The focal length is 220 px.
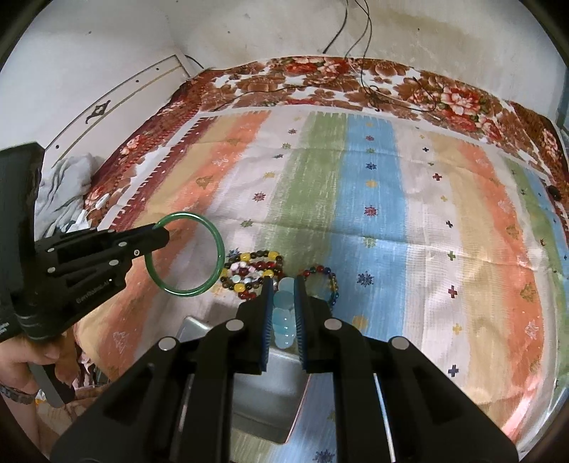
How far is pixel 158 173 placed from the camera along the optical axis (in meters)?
0.487

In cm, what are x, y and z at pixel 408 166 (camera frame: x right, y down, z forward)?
(25.4, -13.0, 38.1)

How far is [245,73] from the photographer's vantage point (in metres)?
0.784

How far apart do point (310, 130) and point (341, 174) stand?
178 millimetres

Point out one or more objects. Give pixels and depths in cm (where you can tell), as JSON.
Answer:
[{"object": "grey open box", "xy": [263, 398], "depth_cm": 19.5}, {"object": "striped cloth", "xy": [373, 199], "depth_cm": 34.2}, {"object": "smaller ring", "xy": [327, 281]}, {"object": "pale blue bead bracelet", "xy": [283, 316]}]

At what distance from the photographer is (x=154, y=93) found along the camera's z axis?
2.527 ft

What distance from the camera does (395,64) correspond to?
2.003 feet

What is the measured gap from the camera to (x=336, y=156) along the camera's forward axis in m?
0.421

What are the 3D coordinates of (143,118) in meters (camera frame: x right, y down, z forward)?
(-0.647, -0.512, 0.754)

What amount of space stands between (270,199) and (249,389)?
29.1cm

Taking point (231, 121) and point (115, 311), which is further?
point (231, 121)

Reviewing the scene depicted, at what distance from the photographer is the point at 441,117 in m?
0.504

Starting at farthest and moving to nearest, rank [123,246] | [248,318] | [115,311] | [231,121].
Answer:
1. [231,121]
2. [115,311]
3. [123,246]
4. [248,318]

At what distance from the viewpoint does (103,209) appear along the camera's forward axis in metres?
0.429

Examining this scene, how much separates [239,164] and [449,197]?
1.408 ft

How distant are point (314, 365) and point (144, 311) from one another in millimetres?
311

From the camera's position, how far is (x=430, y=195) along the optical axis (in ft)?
1.074

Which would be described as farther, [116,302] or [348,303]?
[116,302]
